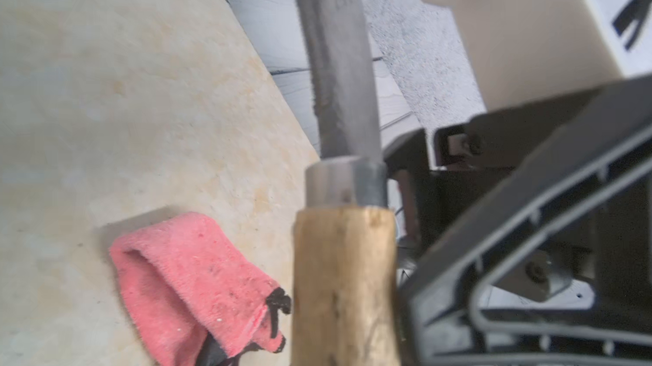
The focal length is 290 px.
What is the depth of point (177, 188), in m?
0.324
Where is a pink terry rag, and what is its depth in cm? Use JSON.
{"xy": [193, 289], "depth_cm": 23.9}
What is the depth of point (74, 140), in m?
0.260
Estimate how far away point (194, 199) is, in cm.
33.7
